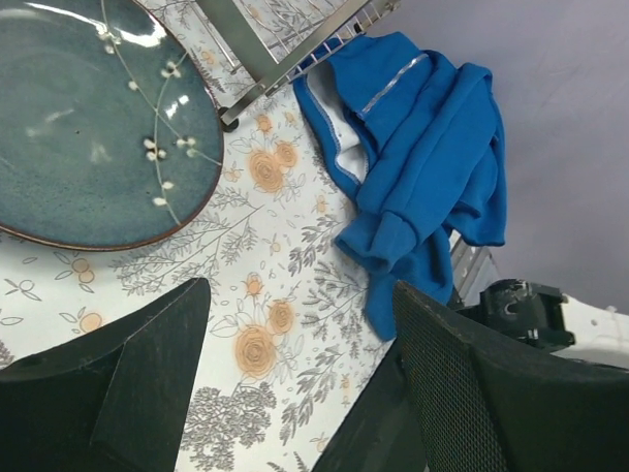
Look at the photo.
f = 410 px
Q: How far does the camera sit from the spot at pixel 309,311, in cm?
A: I'd estimate 38.3 centimeters.
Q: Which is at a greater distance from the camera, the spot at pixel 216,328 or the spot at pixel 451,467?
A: It's the spot at pixel 216,328.
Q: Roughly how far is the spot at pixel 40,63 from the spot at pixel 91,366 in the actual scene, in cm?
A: My estimate is 27.2 centimeters.
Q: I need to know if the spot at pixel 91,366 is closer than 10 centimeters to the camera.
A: yes
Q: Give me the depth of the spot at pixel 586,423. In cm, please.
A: 5.1 centimeters, roughly.
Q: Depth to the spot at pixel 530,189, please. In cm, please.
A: The depth is 67.2 centimeters.
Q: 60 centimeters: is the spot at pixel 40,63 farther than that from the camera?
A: no
